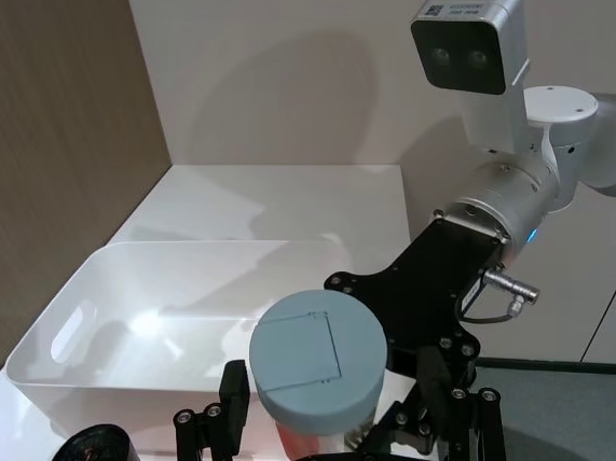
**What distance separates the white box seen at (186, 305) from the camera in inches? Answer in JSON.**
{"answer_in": 21.3}

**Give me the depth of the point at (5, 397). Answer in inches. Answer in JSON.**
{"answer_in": 18.7}

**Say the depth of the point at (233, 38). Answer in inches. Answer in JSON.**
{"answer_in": 29.8}

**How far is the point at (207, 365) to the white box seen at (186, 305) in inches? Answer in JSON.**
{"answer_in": 3.5}

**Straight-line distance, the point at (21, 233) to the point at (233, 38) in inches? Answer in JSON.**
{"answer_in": 18.6}

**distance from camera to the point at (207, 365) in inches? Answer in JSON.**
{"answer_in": 19.1}

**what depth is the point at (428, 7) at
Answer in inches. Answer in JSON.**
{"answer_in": 7.5}

